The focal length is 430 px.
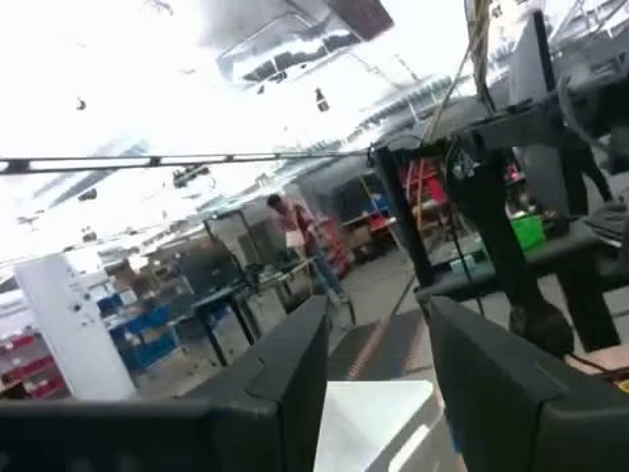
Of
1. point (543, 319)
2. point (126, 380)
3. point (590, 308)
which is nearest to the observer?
point (543, 319)

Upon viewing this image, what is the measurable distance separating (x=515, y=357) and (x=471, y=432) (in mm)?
20

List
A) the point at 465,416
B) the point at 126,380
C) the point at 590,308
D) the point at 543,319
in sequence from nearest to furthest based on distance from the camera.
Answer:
the point at 465,416, the point at 543,319, the point at 590,308, the point at 126,380

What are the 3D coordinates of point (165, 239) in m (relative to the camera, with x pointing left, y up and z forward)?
(1.691, -0.037, 4.957)

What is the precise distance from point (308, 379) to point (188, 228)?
5120mm

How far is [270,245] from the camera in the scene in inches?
200.97

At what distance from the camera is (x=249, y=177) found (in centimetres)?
500.3

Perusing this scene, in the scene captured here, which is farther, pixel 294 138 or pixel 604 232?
pixel 294 138

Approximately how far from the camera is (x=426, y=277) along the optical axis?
44.24 inches

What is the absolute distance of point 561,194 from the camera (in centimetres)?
88.5

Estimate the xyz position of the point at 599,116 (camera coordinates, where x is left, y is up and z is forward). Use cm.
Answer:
(-23.7, 10.0, 33.7)

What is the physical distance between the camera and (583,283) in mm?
948

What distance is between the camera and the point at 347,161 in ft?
16.797

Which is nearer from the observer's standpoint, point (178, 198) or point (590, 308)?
point (590, 308)

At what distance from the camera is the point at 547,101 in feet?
1.261

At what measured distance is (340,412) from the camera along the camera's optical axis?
0.492 metres

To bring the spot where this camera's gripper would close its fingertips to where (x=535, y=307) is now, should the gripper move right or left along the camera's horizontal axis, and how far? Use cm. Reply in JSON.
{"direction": "right", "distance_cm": 30.8}

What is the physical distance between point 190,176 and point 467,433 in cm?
509.0

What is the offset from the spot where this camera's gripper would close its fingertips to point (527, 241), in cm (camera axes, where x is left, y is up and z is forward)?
(-51.3, 0.6, 91.4)

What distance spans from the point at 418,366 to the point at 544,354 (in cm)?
306.3

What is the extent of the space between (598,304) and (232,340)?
13.054ft

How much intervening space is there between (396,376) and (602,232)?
2.164 metres

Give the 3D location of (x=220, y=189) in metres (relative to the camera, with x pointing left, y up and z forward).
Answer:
(1.073, 0.536, 4.977)

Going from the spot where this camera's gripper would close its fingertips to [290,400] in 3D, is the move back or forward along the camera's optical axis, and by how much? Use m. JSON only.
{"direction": "back", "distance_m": 0.046}

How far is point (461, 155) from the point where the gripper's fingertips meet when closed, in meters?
0.529

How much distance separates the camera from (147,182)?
4864 mm

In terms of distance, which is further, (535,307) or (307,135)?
(307,135)
